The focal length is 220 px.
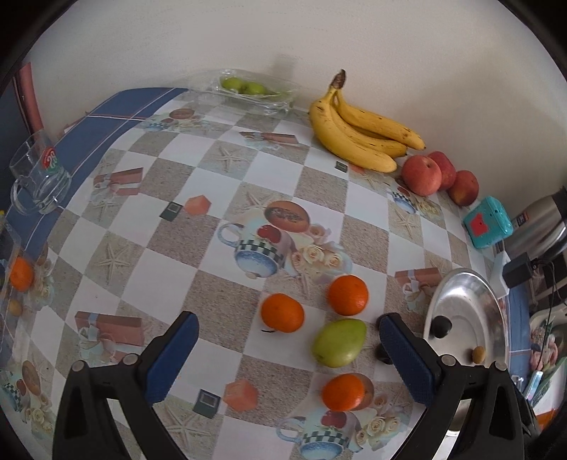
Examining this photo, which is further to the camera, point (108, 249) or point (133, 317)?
point (108, 249)

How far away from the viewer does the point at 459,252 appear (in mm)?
289

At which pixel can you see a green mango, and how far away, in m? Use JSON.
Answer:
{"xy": [339, 341], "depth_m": 0.162}

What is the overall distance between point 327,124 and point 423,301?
290 millimetres

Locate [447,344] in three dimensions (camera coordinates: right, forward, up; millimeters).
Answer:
(212, 211, -127)

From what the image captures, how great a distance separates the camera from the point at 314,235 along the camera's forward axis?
0.244 meters

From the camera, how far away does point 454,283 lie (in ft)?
0.773

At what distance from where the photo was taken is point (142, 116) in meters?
0.298

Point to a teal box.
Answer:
[487,223]

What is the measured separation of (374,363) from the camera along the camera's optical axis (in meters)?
0.189

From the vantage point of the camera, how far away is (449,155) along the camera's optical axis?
359 millimetres

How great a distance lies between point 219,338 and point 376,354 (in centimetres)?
15.4

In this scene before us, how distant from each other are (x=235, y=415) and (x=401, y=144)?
45.4 centimetres

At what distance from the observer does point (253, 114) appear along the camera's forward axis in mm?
343

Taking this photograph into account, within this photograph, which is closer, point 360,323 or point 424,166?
point 360,323

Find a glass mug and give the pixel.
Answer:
[38, 177]

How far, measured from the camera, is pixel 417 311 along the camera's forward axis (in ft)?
0.739

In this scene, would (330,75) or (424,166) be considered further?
(330,75)

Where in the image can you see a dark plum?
[383,354]

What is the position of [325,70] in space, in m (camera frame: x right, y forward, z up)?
(0.073, 0.308, 0.343)

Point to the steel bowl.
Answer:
[492,311]

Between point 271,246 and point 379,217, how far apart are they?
0.153 metres
